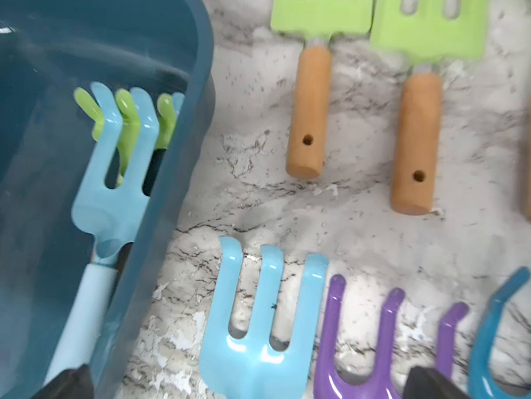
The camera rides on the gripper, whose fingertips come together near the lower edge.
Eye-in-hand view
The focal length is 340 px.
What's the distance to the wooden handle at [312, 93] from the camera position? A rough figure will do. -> 211 millimeters
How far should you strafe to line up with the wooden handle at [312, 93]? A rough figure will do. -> 44 millimeters to the right
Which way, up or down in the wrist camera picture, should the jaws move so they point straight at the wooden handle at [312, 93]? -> Up
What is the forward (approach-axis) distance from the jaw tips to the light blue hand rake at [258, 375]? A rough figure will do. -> 71 millimeters
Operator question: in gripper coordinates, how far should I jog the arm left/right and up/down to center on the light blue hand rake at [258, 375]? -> 10 millimeters to the right and 86 millimeters down
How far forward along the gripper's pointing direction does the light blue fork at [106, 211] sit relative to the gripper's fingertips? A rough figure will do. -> 118 millimeters
